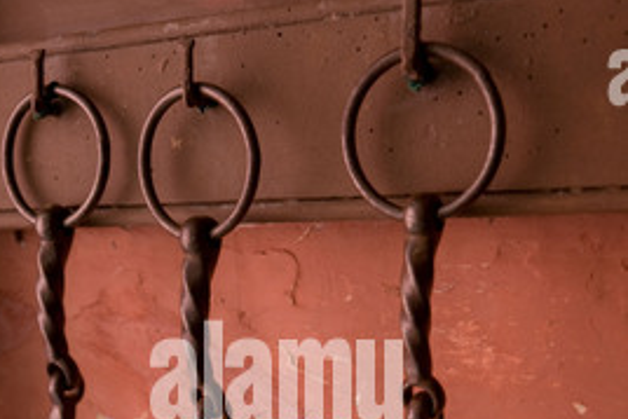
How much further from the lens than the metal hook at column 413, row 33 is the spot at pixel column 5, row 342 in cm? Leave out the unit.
21.8

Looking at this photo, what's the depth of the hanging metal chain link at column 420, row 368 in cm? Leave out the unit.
61.7

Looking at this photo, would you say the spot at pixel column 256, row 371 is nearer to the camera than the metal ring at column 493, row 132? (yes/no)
No

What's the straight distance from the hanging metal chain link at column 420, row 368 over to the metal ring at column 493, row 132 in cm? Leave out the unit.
10.0

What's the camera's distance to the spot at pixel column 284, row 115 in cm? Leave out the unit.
68.6

